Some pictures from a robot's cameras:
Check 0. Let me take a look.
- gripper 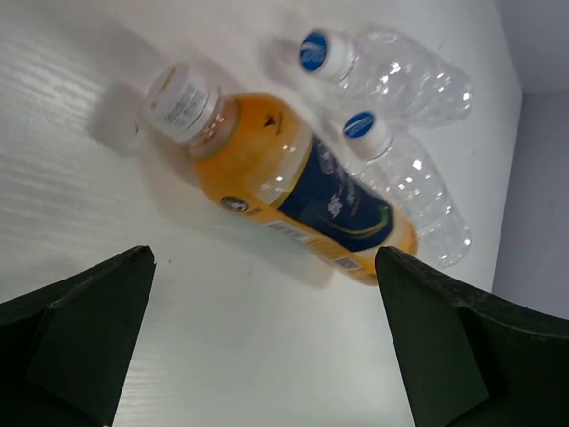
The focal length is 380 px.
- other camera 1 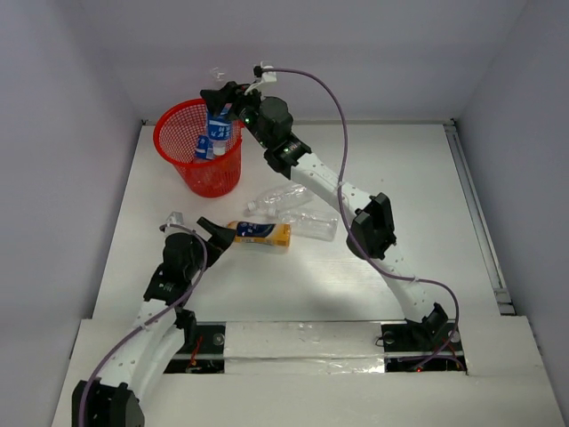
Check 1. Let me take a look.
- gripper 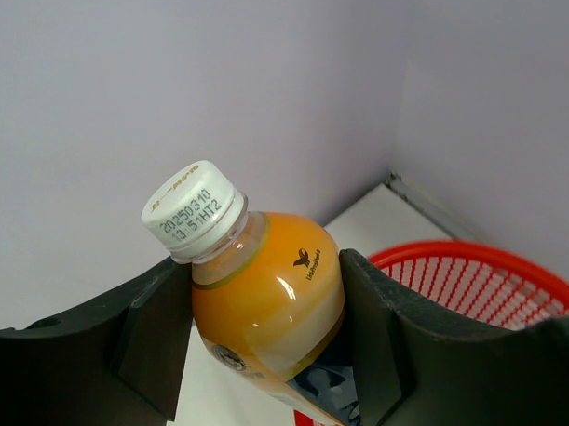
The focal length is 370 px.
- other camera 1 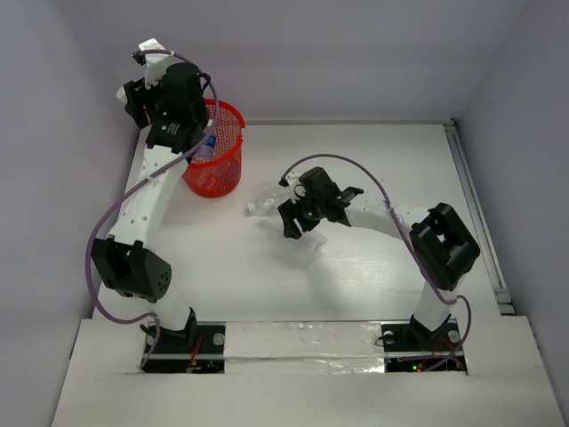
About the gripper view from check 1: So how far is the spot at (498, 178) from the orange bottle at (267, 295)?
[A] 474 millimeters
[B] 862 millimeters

[A]

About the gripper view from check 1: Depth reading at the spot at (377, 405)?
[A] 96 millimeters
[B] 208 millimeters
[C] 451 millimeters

[A]

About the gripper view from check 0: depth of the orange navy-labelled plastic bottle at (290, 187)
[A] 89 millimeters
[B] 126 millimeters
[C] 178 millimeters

[C]

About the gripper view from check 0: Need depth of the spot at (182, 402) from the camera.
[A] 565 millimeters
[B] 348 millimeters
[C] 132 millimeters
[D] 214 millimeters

[D]

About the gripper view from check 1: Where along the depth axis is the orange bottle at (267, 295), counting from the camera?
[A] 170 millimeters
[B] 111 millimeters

[B]

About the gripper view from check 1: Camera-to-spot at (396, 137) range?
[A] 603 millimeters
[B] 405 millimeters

[A]

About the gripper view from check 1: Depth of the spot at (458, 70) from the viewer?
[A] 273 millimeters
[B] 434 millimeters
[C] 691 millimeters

[B]

